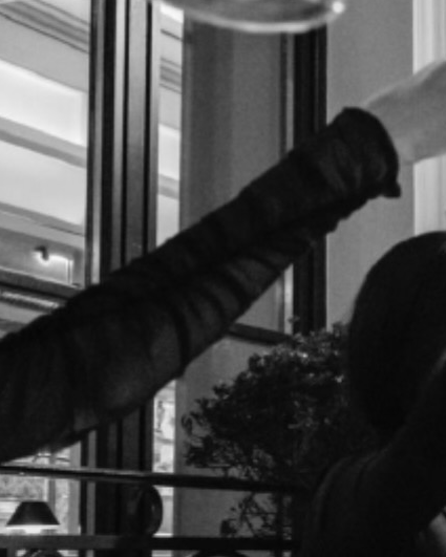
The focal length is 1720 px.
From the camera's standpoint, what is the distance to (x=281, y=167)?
1.23m

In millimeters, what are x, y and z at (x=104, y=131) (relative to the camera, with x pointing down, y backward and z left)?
(-288, -3351, 232)

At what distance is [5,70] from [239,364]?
1065 mm

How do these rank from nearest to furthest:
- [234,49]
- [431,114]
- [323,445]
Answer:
[431,114], [323,445], [234,49]

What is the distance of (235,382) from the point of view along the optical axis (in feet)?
10.3

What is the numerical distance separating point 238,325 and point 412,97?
2.57m

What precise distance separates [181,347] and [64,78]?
6.96 ft

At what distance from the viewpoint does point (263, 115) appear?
406 centimetres

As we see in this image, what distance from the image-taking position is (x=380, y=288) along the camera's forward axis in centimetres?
207

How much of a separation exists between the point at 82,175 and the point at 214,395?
549 mm

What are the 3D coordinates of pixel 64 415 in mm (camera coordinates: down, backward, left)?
(97, -1210, 112)

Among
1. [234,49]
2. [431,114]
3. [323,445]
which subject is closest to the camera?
[431,114]

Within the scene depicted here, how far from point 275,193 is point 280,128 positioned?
2.91m

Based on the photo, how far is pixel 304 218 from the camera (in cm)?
121

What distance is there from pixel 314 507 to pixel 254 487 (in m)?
1.09

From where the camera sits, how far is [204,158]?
3814mm

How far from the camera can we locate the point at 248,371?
10.5 ft

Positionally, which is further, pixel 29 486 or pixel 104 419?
pixel 29 486

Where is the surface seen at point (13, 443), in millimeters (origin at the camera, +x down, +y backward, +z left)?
(114, -1188, 145)

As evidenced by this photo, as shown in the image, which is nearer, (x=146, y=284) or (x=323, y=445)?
(x=146, y=284)

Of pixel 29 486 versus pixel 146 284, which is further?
pixel 29 486

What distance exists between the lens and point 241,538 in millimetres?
2950

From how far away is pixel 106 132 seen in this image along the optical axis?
3.35 metres
